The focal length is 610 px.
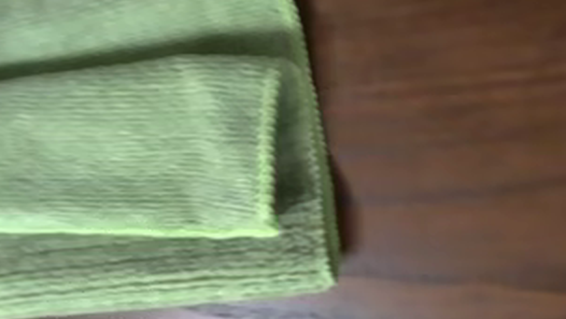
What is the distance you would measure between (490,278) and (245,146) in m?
0.094

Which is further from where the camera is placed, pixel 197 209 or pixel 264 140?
pixel 197 209

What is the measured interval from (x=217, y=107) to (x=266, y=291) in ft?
0.206

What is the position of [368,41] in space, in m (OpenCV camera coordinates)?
(0.029, -0.039, 0.205)

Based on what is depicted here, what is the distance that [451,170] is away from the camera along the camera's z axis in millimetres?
203

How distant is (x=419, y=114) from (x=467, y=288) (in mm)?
62

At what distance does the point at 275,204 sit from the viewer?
20.3 cm

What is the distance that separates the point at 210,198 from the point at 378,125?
0.062m

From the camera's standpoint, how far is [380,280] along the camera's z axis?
8.38 inches

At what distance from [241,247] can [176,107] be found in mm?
51

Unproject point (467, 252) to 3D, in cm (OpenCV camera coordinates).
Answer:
(6.3, 3.2, 20.5)

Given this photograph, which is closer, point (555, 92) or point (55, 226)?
point (555, 92)

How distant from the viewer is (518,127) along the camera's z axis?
0.646 feet

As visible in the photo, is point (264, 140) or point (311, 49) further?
point (311, 49)

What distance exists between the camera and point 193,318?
23.2cm

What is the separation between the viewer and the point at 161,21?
0.687 ft

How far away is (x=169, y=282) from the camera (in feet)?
0.674

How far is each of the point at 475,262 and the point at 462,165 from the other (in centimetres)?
3.3

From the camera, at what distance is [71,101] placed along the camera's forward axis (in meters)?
0.210

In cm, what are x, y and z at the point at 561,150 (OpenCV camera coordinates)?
(8.9, -0.3, 19.5)

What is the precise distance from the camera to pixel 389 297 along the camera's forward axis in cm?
21.3
